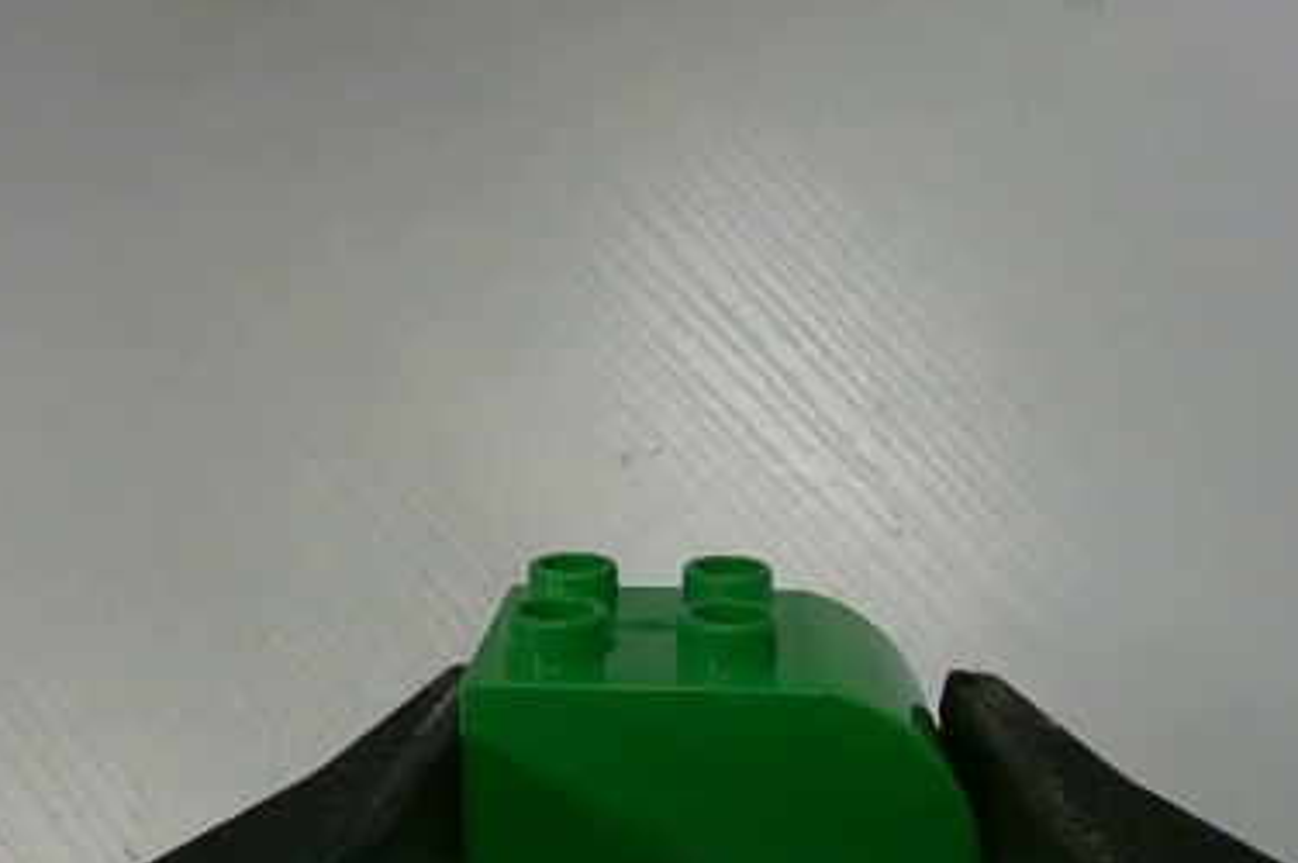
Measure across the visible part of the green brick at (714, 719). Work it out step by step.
True span ≈ 4.3 cm
Opposite edges: (460, 715), (933, 723)
Apparent span = √((933 − 460)² + (723 − 715)²) = 473 px
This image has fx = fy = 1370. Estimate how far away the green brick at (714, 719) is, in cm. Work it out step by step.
Depth = focal length × true span / apparent span = 1370 × 4.3 / 473 = 12.5 cm
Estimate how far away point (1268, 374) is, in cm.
31.6
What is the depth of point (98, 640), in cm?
30.7
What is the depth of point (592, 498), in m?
0.313
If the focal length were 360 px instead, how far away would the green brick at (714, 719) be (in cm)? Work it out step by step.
Depth = focal length × true span / apparent span = 360 × 4.3 / 473 = 3.3 cm
